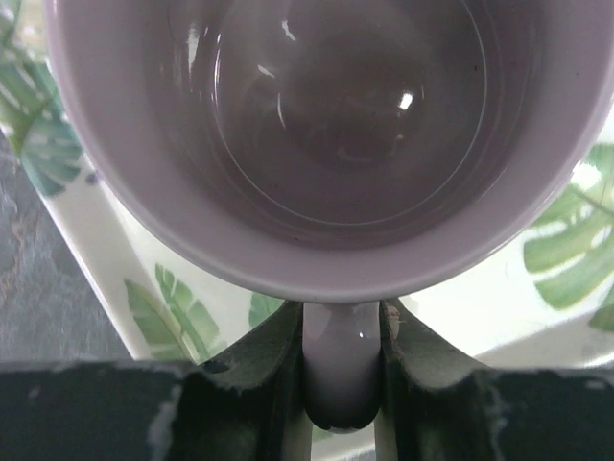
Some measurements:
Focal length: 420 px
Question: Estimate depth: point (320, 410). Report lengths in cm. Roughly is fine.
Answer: In this image, the depth of point (320, 410) is roughly 9 centimetres.

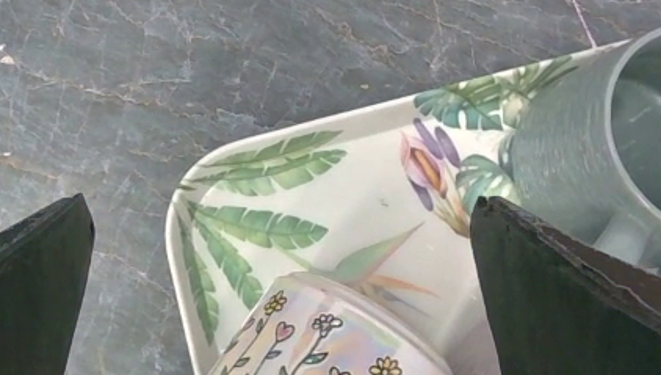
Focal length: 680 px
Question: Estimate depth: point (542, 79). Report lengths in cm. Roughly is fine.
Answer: In this image, the depth of point (542, 79) is roughly 35 centimetres.

